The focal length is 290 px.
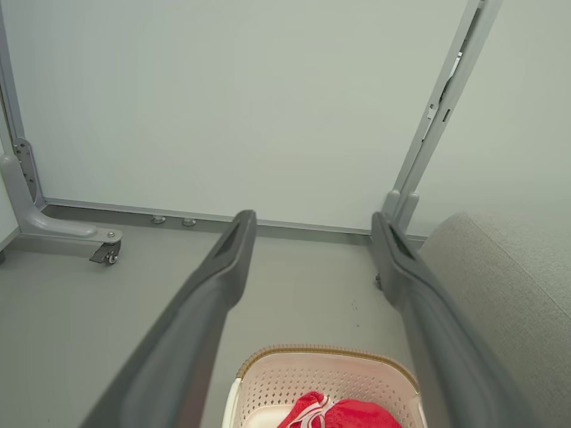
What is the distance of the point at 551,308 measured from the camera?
0.407 metres

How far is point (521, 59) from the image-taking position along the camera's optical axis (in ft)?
2.246

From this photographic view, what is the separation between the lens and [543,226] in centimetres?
55.8

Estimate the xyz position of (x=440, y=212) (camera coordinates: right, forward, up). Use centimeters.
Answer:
(51.2, 93.2, 0.5)

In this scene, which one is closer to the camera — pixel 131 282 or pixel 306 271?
pixel 131 282

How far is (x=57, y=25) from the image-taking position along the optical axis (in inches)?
22.54

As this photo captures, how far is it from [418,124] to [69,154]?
34.90 inches

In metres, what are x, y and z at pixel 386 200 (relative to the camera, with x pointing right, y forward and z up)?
(0.311, 0.882, 0.041)

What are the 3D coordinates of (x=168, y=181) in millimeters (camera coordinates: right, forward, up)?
(-305, 784, 86)

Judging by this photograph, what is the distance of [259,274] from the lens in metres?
0.804

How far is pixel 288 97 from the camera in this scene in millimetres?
694

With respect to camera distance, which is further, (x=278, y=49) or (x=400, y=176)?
(x=400, y=176)

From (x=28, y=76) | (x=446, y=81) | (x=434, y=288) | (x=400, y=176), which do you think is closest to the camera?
(x=434, y=288)

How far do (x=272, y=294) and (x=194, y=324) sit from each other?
2.335ft

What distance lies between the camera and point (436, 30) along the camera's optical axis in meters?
0.637

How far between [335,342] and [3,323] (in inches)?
26.50

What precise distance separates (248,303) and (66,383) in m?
0.361

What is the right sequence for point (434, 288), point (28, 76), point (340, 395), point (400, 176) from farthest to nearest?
point (400, 176) > point (28, 76) > point (340, 395) > point (434, 288)

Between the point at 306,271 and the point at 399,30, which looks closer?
the point at 399,30

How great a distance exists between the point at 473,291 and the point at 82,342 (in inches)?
29.47

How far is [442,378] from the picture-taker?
5.6cm

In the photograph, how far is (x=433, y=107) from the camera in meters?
0.744

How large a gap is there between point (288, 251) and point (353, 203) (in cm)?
24.6
